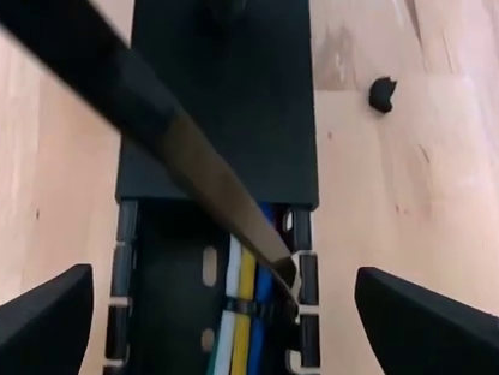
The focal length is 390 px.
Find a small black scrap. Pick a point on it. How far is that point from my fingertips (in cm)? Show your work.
Where the fingertips would meet: pixel (232, 289), depth ≈ 11.0 cm
Small black scrap: pixel (383, 88), depth ≈ 15.4 cm
Forward = object depth − fingertip depth = 15.4 − 11.0 = 4.4 cm
Right of the fingertips ≈ 6.4 cm
Down from the fingertips ≈ -7.2 cm
Straight-line distance = √(forward² + right² + down²) = √(4.4² + 6.4² + (-7.2)²) = 10.6 cm
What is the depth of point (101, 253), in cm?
13.9
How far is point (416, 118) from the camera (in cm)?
15.6
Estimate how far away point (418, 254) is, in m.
0.14
